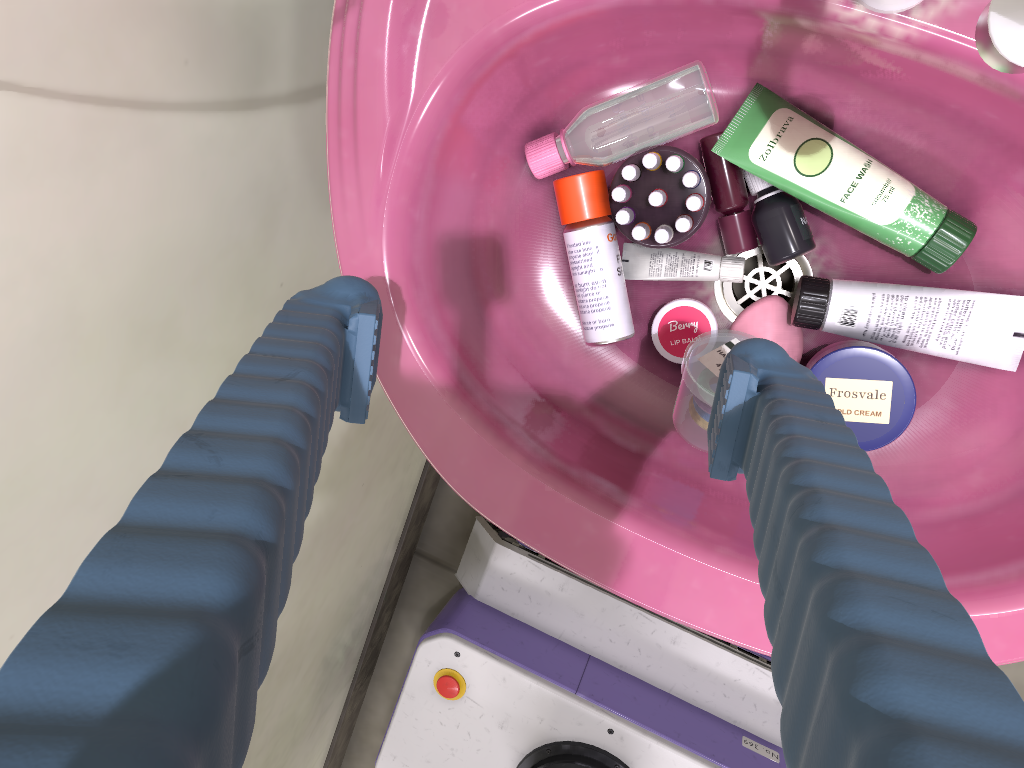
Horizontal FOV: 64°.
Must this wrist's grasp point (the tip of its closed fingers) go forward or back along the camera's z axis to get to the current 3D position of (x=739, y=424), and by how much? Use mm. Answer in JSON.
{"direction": "back", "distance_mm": 36}

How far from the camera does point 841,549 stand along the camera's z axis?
139 millimetres

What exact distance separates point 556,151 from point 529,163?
0.02m

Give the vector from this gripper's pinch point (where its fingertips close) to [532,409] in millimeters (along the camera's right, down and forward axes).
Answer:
(-1, 19, 175)

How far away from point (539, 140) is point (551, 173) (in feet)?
0.07

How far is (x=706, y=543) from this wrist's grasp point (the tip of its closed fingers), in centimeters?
17.2

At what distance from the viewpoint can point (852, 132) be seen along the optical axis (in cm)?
44.5

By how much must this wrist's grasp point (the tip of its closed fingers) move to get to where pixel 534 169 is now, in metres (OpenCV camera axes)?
(0.000, -0.120, 0.170)

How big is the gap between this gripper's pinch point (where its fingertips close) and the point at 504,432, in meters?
0.14

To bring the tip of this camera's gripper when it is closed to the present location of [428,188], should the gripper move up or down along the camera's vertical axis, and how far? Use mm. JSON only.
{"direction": "up", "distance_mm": 101}

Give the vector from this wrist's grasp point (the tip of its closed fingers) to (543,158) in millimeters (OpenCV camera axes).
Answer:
(5, -125, 166)

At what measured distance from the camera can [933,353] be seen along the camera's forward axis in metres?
0.45

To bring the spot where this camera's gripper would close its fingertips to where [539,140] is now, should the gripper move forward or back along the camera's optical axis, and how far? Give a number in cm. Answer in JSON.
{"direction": "forward", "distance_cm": 16.8}

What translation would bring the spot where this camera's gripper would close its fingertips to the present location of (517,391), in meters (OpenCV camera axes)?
(-0.009, 0.008, 0.180)

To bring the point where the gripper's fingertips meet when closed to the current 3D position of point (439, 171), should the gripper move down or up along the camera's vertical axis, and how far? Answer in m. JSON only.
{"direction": "up", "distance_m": 0.111}

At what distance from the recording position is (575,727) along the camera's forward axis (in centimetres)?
108.3

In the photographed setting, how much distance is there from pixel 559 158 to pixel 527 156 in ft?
0.06

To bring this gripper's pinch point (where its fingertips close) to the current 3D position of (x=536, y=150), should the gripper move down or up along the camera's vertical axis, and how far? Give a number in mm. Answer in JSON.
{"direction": "up", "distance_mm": 130}

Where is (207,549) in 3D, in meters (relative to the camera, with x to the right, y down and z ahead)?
(-0.040, 0.022, 0.108)

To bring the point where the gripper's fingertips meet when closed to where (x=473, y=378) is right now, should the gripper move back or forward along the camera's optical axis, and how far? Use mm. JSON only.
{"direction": "forward", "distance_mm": 156}
